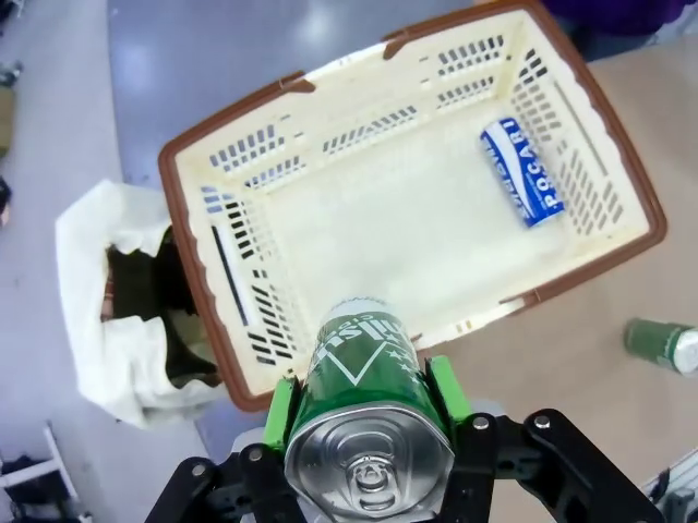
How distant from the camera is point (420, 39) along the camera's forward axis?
298 millimetres

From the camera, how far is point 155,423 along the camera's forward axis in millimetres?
779

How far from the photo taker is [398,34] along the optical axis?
292 mm

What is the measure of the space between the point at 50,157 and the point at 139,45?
29.33 inches

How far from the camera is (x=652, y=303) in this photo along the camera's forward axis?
0.429m

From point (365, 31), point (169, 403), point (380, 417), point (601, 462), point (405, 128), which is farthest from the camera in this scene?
point (365, 31)

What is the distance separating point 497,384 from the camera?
0.462 meters

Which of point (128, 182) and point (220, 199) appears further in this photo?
point (128, 182)

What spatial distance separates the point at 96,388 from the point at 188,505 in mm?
805

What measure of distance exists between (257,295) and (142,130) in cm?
164.8

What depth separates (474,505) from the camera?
7.5cm

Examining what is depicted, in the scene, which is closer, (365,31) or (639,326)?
(639,326)

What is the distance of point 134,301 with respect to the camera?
29.67 inches

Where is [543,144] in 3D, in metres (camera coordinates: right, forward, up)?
(0.217, 0.403, 0.159)

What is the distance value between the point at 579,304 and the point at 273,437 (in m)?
0.463

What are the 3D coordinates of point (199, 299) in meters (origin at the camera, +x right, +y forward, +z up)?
(-0.133, 0.313, -0.015)

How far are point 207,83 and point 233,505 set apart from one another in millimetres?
1827

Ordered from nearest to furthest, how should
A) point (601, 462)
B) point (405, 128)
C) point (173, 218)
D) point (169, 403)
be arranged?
1. point (601, 462)
2. point (173, 218)
3. point (405, 128)
4. point (169, 403)

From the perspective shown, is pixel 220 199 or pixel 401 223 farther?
pixel 401 223

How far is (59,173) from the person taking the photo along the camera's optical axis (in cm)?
149.4

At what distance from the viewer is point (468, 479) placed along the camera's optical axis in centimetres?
8.0

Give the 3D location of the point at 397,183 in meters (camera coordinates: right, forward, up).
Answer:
(0.052, 0.485, 0.124)

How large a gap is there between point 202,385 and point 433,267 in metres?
0.591
